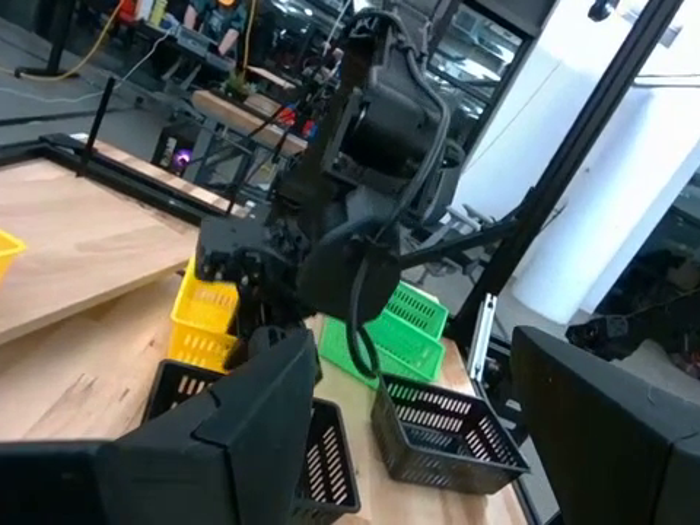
Prompt: What distance is the surface at 140,200 from the camera at?
Response: roughly 2.4 feet

Prompt: Find the depth of the surface at 498,188.
Response: roughly 12.2 feet

Prompt: Please tell me the depth of the surface at 88,98 as seen from the camera.
Response: roughly 11.7 feet

Prompt: How far is the surface at 63,108 to the surface at 206,25?
Response: roughly 3.7 feet

